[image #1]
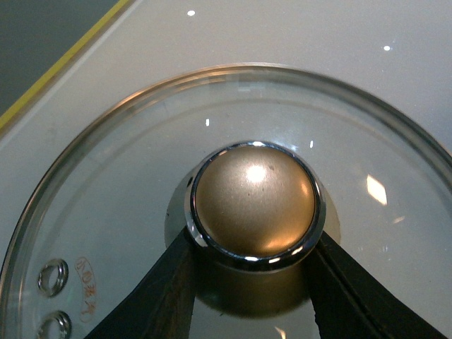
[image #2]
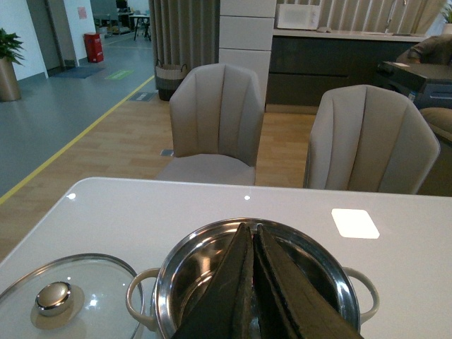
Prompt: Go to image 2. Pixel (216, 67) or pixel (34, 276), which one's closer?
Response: pixel (34, 276)

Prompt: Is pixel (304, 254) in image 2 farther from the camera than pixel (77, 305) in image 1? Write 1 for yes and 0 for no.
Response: 1

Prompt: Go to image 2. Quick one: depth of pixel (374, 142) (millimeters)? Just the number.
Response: 1121

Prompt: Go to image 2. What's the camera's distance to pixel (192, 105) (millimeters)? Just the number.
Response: 1447

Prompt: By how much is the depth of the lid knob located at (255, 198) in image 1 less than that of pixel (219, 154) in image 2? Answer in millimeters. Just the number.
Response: 1498

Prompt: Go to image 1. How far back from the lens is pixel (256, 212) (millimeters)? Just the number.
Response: 82

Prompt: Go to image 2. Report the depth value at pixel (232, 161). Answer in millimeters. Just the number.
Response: 1504

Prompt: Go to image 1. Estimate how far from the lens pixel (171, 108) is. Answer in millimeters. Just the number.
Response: 189

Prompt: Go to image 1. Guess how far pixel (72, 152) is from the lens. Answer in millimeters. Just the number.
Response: 169

